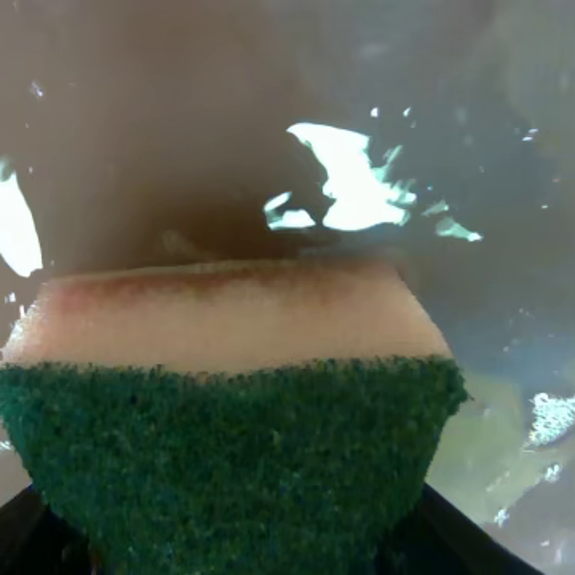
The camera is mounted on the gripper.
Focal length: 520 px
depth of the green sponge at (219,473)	6.3 cm
